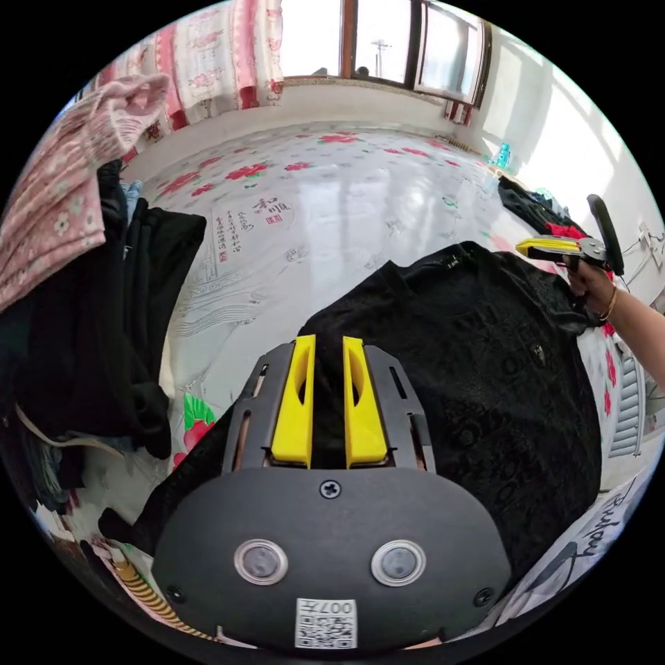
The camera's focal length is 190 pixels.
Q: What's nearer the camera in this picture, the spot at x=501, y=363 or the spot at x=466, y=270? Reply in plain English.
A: The nearer to the camera, of the spot at x=501, y=363 and the spot at x=466, y=270, is the spot at x=501, y=363.
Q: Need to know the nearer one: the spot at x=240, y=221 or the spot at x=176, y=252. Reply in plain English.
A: Of the spot at x=240, y=221 and the spot at x=176, y=252, the lower depth value goes to the spot at x=176, y=252.
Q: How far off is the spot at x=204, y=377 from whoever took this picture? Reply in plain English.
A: In camera coordinates, the spot at x=204, y=377 has a depth of 9.1 inches.
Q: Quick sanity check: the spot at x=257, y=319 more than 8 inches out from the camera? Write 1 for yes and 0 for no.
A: 1
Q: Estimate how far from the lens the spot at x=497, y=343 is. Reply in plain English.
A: Measured from the camera, the spot at x=497, y=343 is 9.5 inches away.
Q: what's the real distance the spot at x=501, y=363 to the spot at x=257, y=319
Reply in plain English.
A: Going straight from the spot at x=501, y=363 to the spot at x=257, y=319 covers 14.6 inches.
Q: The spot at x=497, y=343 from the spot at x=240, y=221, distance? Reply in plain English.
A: The estimated distance from the spot at x=240, y=221 to the spot at x=497, y=343 is 22.6 inches.
